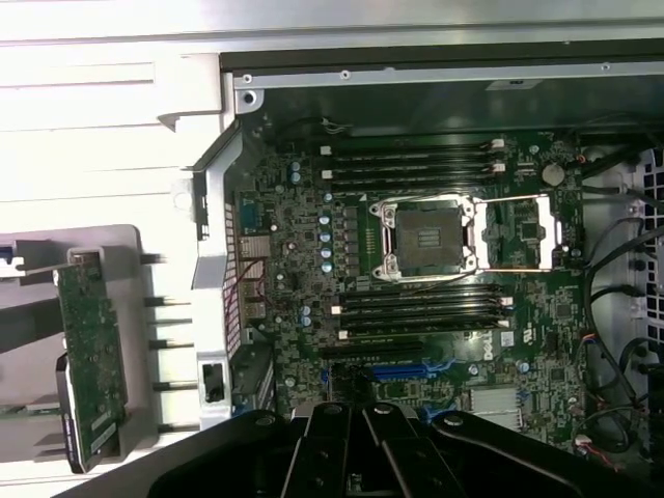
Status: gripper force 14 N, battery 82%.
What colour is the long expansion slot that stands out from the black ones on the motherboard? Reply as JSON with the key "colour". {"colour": "blue"}
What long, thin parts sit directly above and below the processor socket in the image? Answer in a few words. Memory slots
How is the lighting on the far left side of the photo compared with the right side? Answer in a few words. Much brighter, partly washed out
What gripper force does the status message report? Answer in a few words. 14 N
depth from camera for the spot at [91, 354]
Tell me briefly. 31.5 centimeters, roughly.
